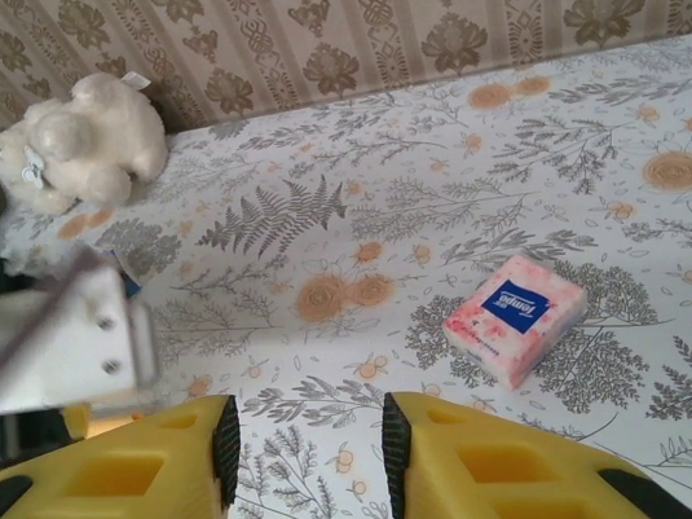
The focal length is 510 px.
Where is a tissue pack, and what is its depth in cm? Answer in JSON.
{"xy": [515, 315], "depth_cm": 31.3}
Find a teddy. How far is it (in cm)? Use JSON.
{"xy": [82, 146], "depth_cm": 54.3}
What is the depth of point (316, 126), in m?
0.57
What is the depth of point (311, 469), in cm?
32.5
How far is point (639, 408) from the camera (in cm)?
28.1
